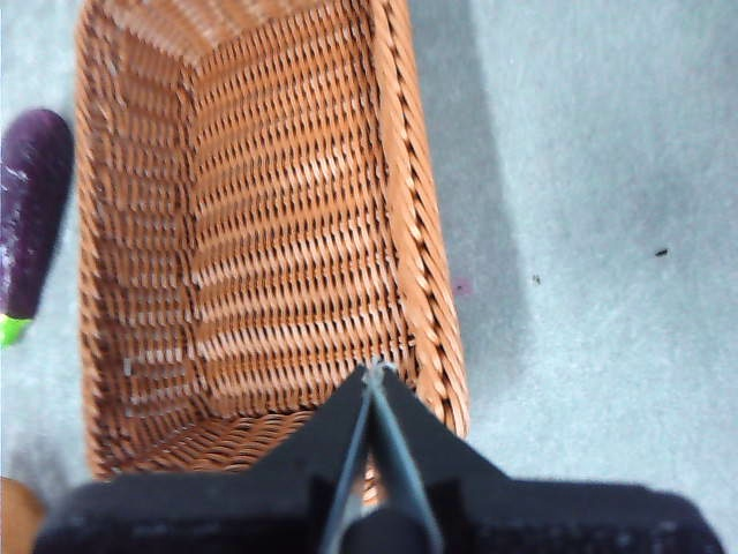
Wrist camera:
Input: With the gripper at the image centre, which of its sides is less likely to bump the eggplant at (31, 217), left or right?
Output: right
Input: In a top-bottom mirrored copy of this photo, which side shows the basket at (255, 219), right or left?
Output: left
Input: If the photo were mistakenly rotated 180 degrees and then flipped top-to-bottom, which side of centre would the basket at (255, 219) be on, right or left?
Output: right
